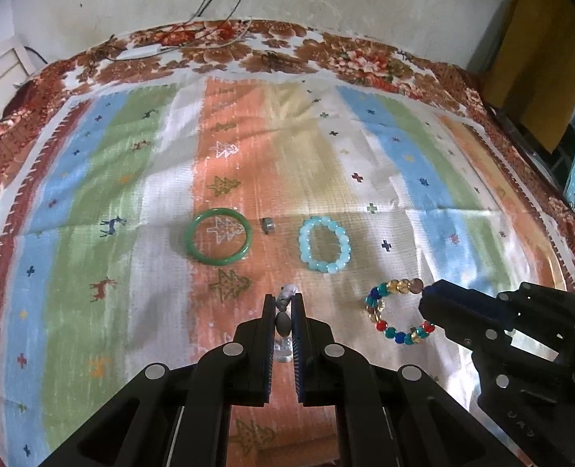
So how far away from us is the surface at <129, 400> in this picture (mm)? 47
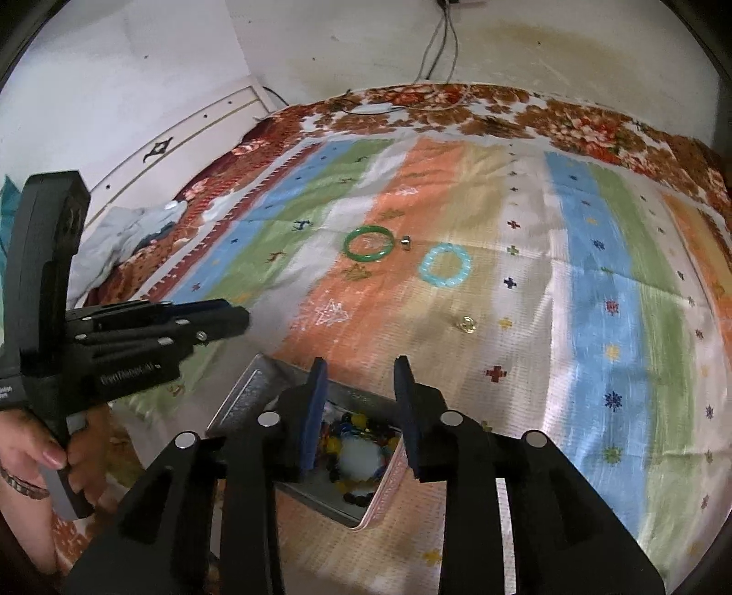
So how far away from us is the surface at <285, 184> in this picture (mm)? 600
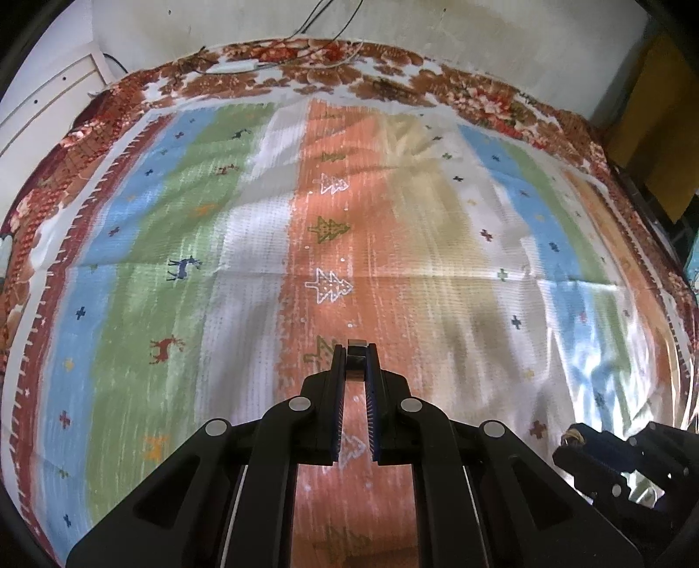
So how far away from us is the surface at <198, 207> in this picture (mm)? 260
